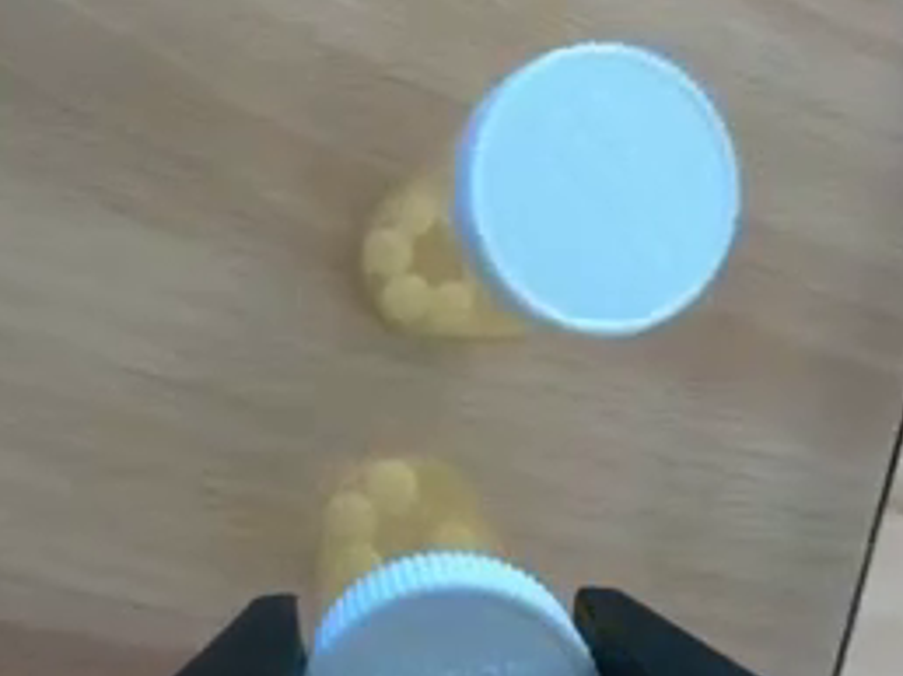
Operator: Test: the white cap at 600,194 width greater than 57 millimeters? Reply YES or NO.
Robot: NO
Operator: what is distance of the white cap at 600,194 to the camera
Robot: 4.1 inches
